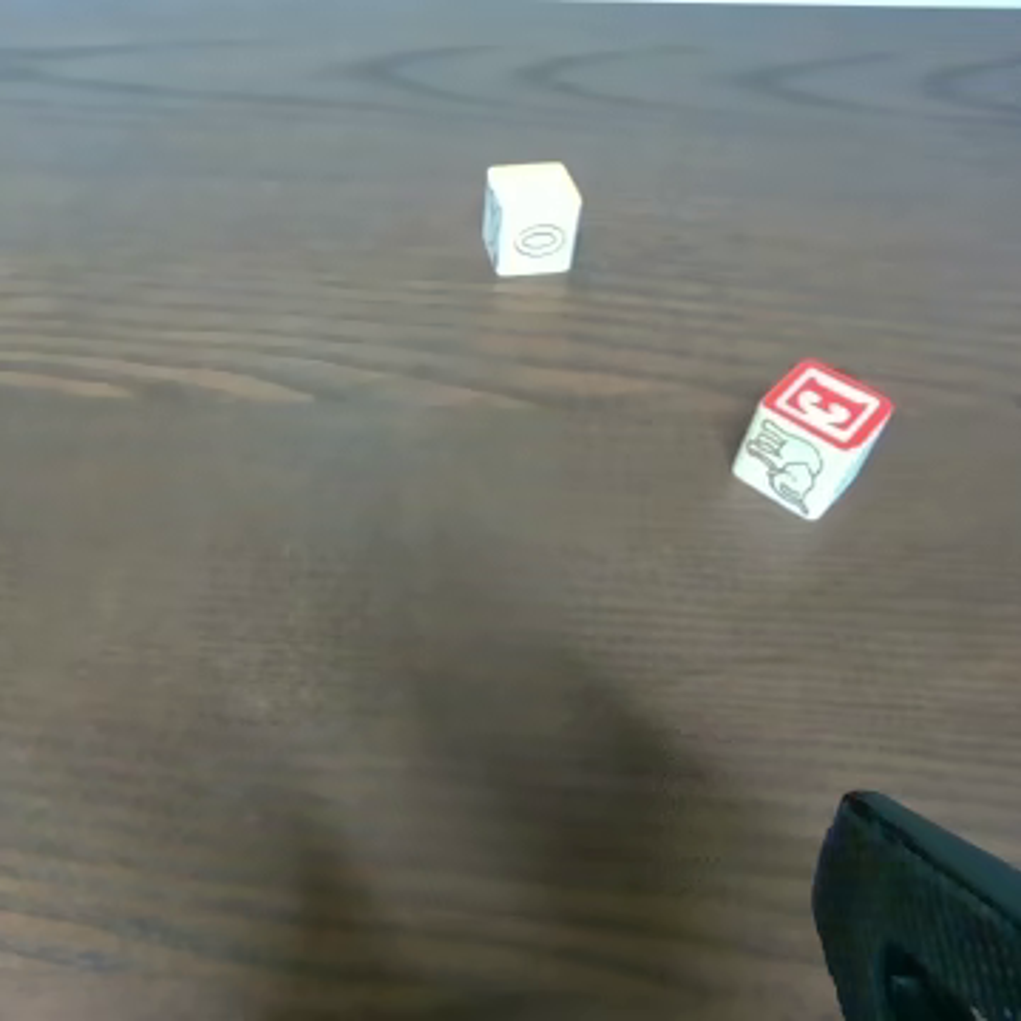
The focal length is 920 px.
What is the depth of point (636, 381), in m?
0.320
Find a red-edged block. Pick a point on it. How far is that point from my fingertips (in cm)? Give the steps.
Where the fingertips would meet: pixel (378, 838), depth ≈ 9.5 cm
Red-edged block: pixel (818, 398), depth ≈ 27.1 cm
Ahead = object depth − fingertip depth = 27.1 − 9.5 = 17.6 cm
Right of the fingertips ≈ 12.8 cm
Down from the fingertips ≈ -6.7 cm
Straight-line distance = √(ahead² + right² + down²) = √(17.6² + 12.8² + (-6.7)²) = 22.8 cm
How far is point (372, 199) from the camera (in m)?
0.397
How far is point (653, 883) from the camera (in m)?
0.210
